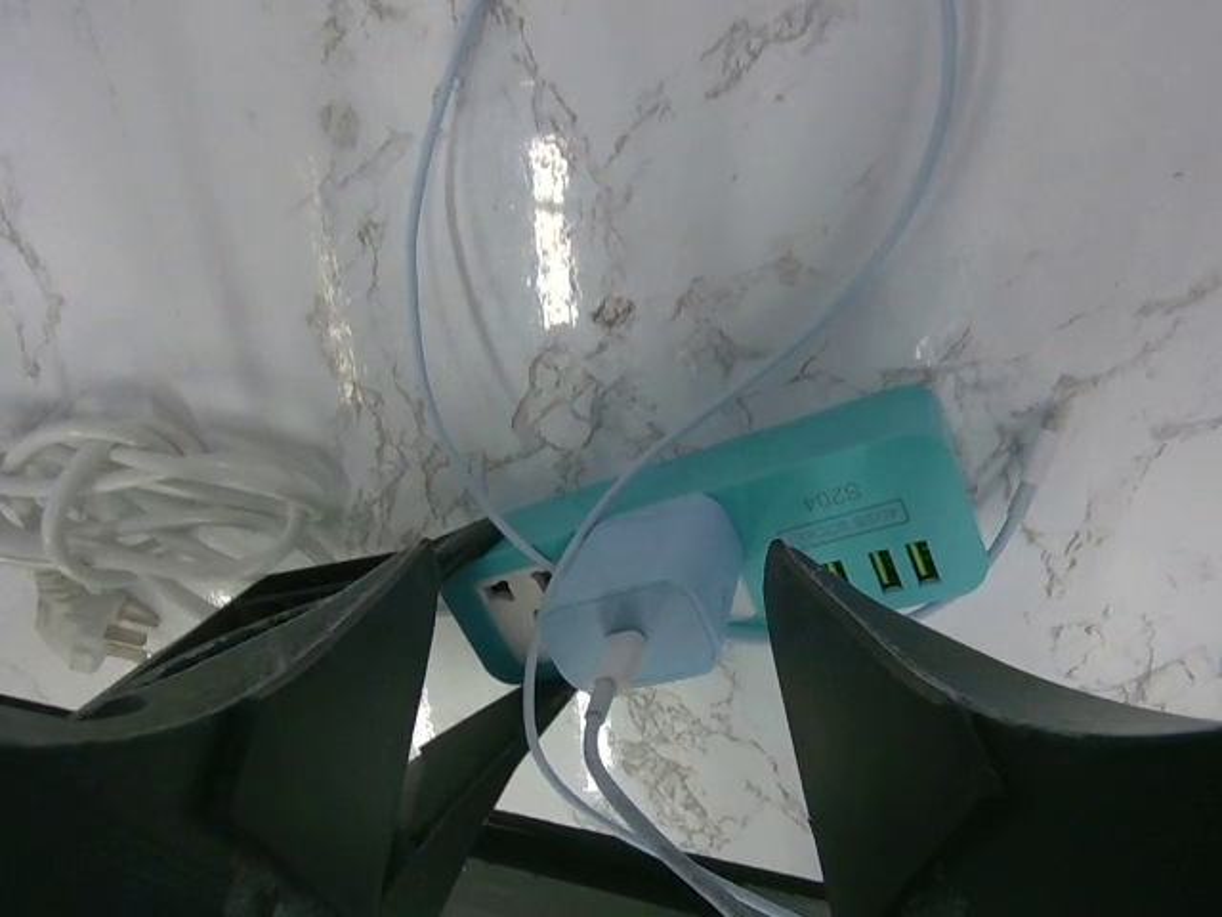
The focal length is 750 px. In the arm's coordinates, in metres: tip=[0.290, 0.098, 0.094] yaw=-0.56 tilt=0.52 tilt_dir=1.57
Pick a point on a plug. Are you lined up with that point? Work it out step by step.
Plug: at (655, 572)
Spot straight below the gripper: (682, 414)
Gap right in the image ≈ 0.008 m (as if seen from straight overhead; perspective puts the point's pixel left of the landing spot)
Gap up in the image ≈ -0.013 m
Image right, in the arm's axes = (cos(yaw), sin(yaw)) = (cos(-0.56), sin(-0.56)) = (0.847, -0.531)
Image up, in the arm's axes = (-sin(yaw), cos(yaw)) = (0.531, 0.847)
Move = gap right · image right + gap up · image up = 0.008 · (0.847, -0.531) + (-0.013) · (0.531, 0.847) = (0.000, -0.015) m
Target = tip + move = (0.290, 0.098) + (0.000, -0.015) = (0.290, 0.083) m
Distance to move = √(0.000² + (-0.015)²) = 0.015 m
Lined up (within 0.02 m)? 0.015 < 0.02, so yes
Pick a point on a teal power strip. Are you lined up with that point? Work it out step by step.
Teal power strip: at (860, 486)
Spot straight below the gripper: (682, 414)
Gap right in the image ≈ 0.052 m
Gap up in the image ≈ -0.004 m
Image right, in the arm's axes = (cos(yaw), sin(yaw)) = (cos(-0.56), sin(-0.56)) = (0.847, -0.531)
Image up, in the arm's axes = (-sin(yaw), cos(yaw)) = (0.531, 0.847)
Move = gap right · image right + gap up · image up = 0.052 · (0.847, -0.531) + (-0.004) · (0.531, 0.847) = (0.042, -0.031) m
Target = tip + move = (0.290, 0.098) + (0.042, -0.031) = (0.332, 0.067) m
Distance to move = √(0.042² + (-0.031)²) = 0.052 m
Lined up (within 0.02 m)? 0.052 ≥ 0.02, so no
